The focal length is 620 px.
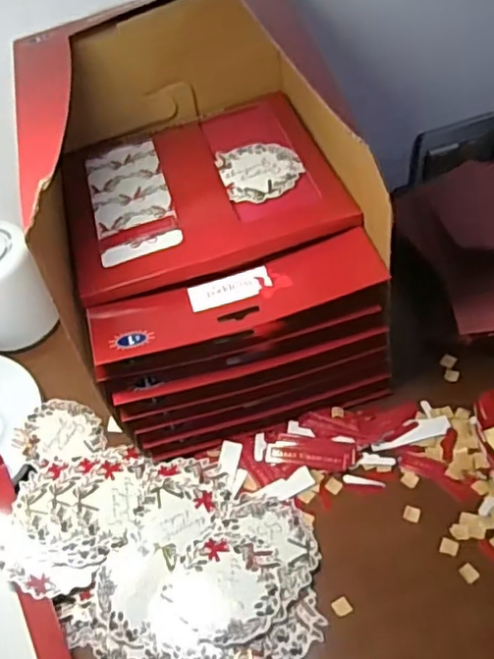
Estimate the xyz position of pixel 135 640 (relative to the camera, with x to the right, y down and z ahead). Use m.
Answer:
(-0.073, 0.201, 0.382)

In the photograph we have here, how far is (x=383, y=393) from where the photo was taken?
501mm

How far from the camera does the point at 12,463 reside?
0.46 metres

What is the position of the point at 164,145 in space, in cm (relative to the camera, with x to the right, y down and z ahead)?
(-6.9, -14.5, 50.8)

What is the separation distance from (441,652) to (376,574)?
5.8cm

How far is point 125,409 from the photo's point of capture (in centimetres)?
43.2

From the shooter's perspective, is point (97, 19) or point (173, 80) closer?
point (97, 19)

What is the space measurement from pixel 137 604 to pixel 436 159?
51.8 centimetres

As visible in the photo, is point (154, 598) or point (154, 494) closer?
point (154, 598)

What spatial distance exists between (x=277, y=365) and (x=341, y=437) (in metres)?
0.08

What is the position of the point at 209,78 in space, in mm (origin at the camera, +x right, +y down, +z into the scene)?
(-34, -206, 533)

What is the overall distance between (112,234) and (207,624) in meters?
0.27

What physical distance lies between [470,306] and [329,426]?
13.5 centimetres

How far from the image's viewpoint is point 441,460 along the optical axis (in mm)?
456

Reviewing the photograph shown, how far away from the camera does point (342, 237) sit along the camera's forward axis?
423 mm

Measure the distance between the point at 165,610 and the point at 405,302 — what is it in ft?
1.05

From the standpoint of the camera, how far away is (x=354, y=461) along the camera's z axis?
1.512 ft

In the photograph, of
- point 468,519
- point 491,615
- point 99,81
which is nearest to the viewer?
point 491,615

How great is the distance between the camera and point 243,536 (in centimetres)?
41.9

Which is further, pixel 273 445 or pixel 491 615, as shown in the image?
pixel 273 445

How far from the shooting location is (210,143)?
0.50m

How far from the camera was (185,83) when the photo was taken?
0.53 metres

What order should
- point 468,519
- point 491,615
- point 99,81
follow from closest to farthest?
1. point 491,615
2. point 468,519
3. point 99,81
